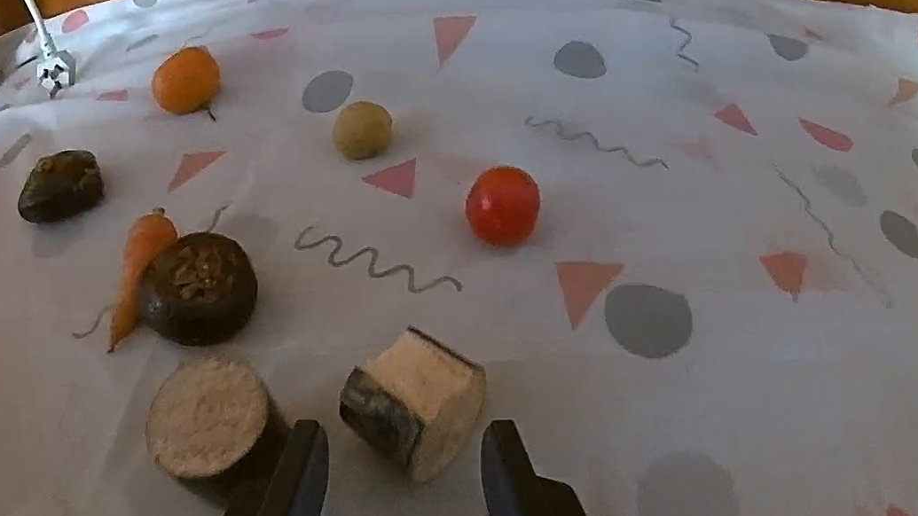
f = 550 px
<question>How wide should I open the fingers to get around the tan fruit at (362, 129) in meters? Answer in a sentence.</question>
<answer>To fit around the tan fruit at (362, 129), the fingers should spread 0.026 m.</answer>
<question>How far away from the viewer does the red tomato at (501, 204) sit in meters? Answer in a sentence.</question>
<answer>In this image, the depth of the red tomato at (501, 204) is roughly 0.179 m.</answer>
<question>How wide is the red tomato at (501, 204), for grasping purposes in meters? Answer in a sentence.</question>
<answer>The red tomato at (501, 204) measures 0.026 m across.</answer>
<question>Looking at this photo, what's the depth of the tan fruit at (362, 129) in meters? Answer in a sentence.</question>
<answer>Looking through the camera, the tan fruit at (362, 129) is about 0.227 m away.</answer>
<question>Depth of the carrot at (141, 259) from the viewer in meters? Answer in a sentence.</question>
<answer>Looking through the camera, the carrot at (141, 259) is about 0.185 m away.</answer>
